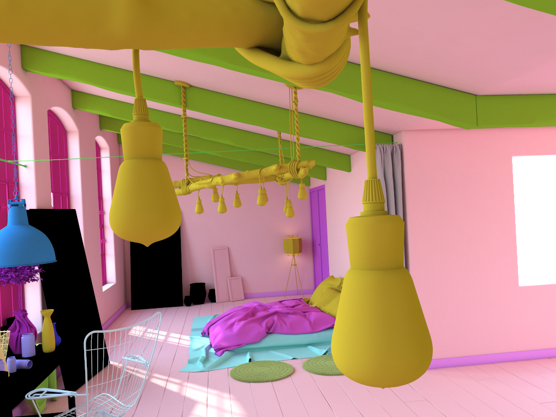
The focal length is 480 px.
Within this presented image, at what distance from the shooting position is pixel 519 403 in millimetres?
4755

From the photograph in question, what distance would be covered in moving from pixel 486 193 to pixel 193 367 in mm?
4406

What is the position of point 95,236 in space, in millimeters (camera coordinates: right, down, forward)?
(-3289, 403, 8669)

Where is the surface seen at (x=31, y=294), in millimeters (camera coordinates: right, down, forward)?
(-3021, 979, 5894)

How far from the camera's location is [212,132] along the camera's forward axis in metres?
7.90

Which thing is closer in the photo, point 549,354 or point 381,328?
point 381,328

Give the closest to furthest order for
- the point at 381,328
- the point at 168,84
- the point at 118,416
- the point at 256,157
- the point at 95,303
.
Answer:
the point at 381,328
the point at 118,416
the point at 168,84
the point at 95,303
the point at 256,157

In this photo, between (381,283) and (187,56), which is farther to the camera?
(187,56)

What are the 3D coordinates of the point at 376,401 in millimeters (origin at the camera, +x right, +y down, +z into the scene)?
(1013, 1937, 4975)

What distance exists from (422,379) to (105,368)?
4.15m

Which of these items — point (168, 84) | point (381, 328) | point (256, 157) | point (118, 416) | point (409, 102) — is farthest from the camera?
point (256, 157)

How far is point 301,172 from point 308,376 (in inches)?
102

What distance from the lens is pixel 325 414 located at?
472 cm

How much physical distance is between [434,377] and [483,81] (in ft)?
11.2

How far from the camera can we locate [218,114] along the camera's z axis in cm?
593

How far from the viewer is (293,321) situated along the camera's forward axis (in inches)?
288

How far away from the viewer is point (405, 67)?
392 centimetres

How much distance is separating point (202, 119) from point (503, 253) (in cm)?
487

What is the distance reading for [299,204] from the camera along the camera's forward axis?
38.8 feet

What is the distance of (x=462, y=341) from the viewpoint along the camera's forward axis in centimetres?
596

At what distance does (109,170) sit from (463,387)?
316 inches

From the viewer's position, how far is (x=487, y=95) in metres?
4.22

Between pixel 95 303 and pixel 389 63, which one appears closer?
pixel 389 63
